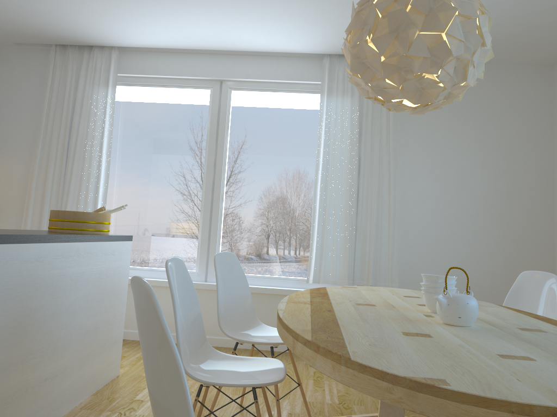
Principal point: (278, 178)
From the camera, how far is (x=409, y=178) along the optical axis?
4.35 meters

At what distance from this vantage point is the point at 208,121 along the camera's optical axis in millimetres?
4614

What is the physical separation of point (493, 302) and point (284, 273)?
1.83 meters

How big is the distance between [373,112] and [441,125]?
0.63 metres

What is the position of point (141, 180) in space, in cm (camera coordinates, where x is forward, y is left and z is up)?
(460, 131, -2)

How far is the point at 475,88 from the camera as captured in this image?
14.5ft

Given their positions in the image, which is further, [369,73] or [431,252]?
[431,252]

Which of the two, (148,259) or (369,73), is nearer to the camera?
(369,73)

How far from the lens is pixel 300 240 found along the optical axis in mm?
4439

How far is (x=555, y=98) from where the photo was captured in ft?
14.3

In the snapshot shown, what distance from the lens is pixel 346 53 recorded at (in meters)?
2.21

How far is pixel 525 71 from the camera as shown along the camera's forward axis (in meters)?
4.41

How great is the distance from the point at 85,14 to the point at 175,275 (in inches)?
112

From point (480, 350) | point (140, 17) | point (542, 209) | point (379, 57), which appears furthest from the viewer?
point (542, 209)

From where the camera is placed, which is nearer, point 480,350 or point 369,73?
point 480,350

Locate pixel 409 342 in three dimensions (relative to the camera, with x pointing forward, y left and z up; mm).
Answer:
(1406, -384, -482)

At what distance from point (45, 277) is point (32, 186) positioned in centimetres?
251

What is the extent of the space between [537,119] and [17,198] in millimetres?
4869

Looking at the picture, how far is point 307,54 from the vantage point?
179 inches

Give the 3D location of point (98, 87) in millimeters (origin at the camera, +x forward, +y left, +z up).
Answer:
(4564, 1710, 859)

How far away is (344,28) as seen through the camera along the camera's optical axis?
3883mm

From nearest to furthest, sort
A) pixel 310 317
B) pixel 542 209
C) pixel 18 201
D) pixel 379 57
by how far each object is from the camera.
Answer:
pixel 310 317 < pixel 379 57 < pixel 542 209 < pixel 18 201

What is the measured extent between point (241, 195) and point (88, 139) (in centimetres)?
152
